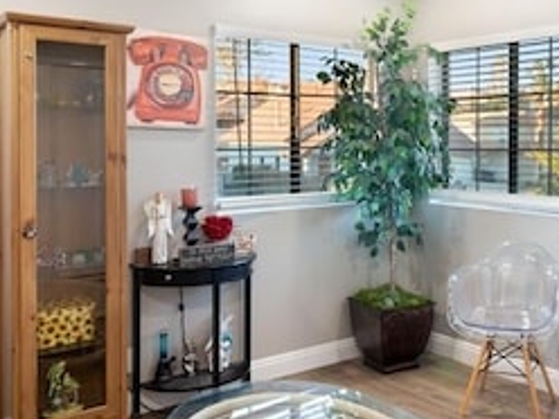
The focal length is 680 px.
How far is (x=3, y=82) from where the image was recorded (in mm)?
3412

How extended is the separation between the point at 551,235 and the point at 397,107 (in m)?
1.22

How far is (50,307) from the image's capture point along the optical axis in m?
3.52

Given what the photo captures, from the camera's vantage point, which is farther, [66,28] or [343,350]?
[343,350]

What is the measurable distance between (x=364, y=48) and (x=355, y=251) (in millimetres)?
1396

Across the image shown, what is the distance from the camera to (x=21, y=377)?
336 cm

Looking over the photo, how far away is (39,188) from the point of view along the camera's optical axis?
3.43 meters

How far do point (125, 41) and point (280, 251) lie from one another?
1614 millimetres

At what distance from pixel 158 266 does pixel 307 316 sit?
119cm

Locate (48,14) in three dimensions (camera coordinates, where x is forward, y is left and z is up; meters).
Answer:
(3.68, 1.11, 0.98)

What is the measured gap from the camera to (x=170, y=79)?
3.96m

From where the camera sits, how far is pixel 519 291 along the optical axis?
3.96 metres

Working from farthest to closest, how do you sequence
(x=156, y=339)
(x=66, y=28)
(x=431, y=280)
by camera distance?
(x=431, y=280) → (x=156, y=339) → (x=66, y=28)

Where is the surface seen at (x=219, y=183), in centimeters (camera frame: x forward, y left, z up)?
(419, 32, 16)

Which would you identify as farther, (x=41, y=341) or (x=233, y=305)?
(x=233, y=305)

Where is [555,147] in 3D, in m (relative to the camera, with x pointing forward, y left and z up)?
(3.84, -1.65, 0.37)

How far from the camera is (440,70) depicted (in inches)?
183

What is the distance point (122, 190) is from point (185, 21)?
44.1 inches

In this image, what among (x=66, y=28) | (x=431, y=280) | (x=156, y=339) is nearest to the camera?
(x=66, y=28)

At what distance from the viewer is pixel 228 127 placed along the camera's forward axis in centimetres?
422

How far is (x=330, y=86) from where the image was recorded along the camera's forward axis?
14.9 ft

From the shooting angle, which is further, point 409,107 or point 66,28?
point 409,107

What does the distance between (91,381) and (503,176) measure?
103 inches
